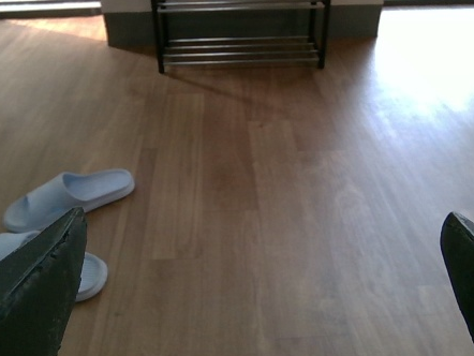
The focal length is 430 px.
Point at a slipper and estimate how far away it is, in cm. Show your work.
Position in the image: (69, 191)
Opposite edges: (3, 219), (127, 172)
Apparent size = √((127 − 3)² + (219 − 172)²) = 133 px
Actual size ≈ 23.5 cm
Depth = focal length × actual size ÷ apparent size = 430 × 23.5 ÷ 133 = 76.0 cm
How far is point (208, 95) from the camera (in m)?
1.205
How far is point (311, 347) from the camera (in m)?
0.595
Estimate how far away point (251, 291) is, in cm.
67.2
